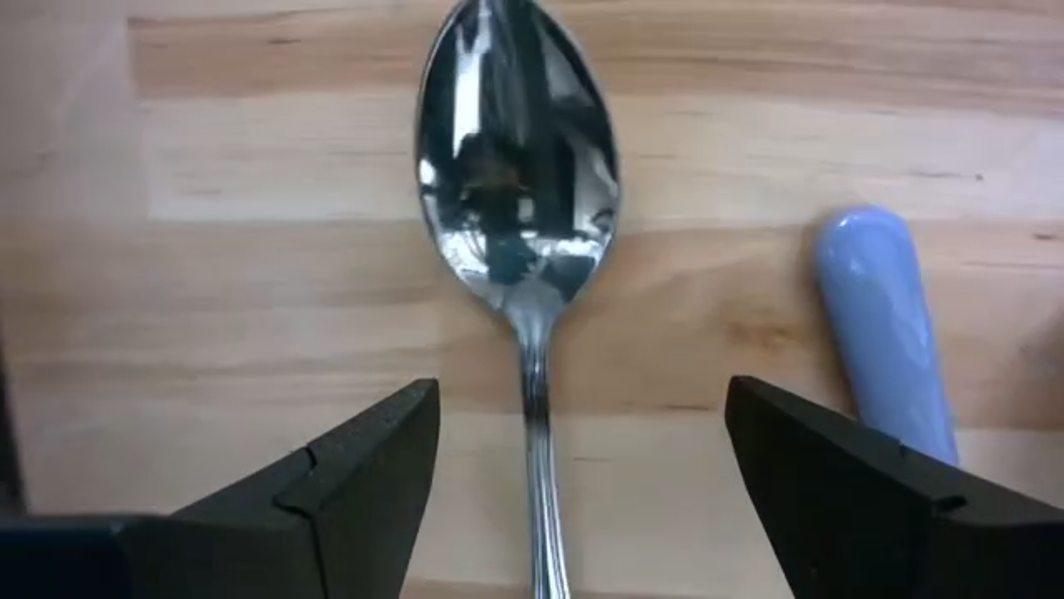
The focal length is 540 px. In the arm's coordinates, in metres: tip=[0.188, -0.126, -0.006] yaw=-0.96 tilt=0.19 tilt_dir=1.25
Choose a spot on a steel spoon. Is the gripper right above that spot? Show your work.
Steel spoon: pixel (517, 183)
Where the gripper would land: (587, 385)
Error right in the image ≈ -0.013 m
Error up in the image ≈ 0.043 m
Image right, in the arm's axes = (cos(yaw), sin(yaw)) = (cos(-0.96), sin(-0.96)) = (0.574, -0.819)
Image up, in the arm's axes = (-sin(yaw), cos(yaw)) = (0.819, 0.574)
Move = error right × image right + error up × image up = -0.013 × (0.574, -0.819) + 0.043 × (0.819, 0.574) = (0.028, 0.035) m
Goal = tip + move = (0.188, -0.126) + (0.028, 0.035) = (0.216, -0.091) m
Length of the move = √(0.028² + 0.035²) = 0.045 m
Lined up (within 0.02 m)? 0.045 ≥ 0.02, so no
